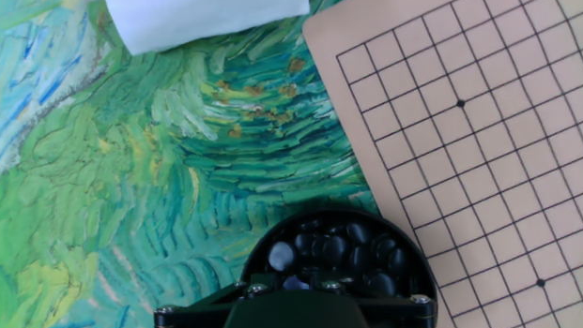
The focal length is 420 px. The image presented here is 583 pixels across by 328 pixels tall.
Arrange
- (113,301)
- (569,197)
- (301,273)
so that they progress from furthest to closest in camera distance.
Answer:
(113,301), (569,197), (301,273)

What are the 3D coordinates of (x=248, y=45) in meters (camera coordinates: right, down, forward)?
(-0.033, -0.092, 0.332)

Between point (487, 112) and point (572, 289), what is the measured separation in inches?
5.56

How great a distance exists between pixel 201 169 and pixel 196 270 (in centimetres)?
8.0

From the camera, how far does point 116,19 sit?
0.943 feet

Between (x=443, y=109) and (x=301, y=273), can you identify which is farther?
(x=443, y=109)

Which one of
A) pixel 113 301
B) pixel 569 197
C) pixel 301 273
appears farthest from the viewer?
pixel 113 301

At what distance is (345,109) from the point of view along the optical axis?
32.2 centimetres

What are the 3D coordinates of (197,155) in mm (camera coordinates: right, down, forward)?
(-74, -7, 333)

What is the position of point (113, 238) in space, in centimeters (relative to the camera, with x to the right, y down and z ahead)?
(-14.2, 6.0, 34.1)

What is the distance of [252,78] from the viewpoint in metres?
0.331

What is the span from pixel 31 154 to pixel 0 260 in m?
0.093

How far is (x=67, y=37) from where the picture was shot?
0.349 meters

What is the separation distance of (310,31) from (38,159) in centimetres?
24.2

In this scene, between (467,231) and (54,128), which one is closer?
(467,231)

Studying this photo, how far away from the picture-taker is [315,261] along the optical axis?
0.289 meters

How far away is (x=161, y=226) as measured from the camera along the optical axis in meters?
0.336

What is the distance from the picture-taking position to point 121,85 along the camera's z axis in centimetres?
34.3

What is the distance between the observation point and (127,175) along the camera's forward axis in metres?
0.340

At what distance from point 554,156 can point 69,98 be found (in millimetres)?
376

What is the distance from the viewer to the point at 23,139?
1.151 ft

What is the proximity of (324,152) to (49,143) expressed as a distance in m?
0.223

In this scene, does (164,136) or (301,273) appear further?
(164,136)
